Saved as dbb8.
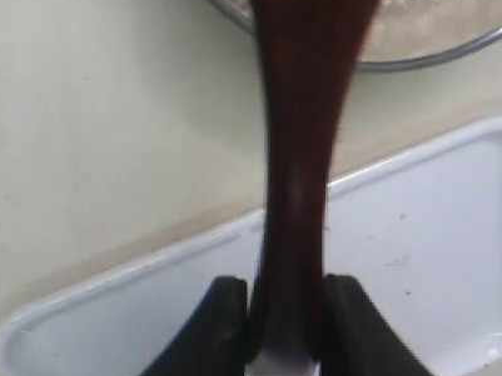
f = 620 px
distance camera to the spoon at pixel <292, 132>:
86 mm
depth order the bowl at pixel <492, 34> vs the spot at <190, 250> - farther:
The spot at <190, 250>
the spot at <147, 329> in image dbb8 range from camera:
285 mm
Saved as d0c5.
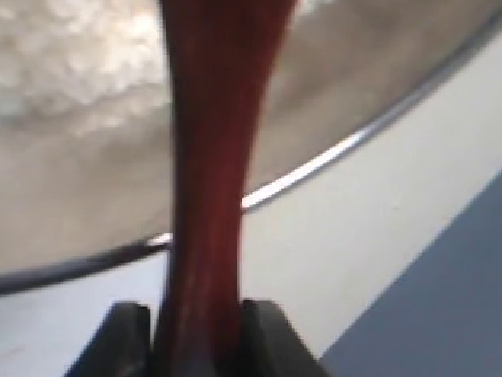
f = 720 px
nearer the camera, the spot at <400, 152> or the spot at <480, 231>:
The spot at <400, 152>
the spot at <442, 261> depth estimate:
440 mm
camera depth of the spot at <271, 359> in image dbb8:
113 mm
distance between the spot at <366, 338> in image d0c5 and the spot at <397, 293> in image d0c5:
47 mm
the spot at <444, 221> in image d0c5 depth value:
388 mm
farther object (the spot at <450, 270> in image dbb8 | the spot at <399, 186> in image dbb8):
The spot at <450, 270> in image dbb8
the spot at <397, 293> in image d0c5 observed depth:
456 mm
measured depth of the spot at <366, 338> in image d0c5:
485 mm
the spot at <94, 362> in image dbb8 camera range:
289 mm
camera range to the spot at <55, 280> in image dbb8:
255 mm
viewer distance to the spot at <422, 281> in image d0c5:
449 mm
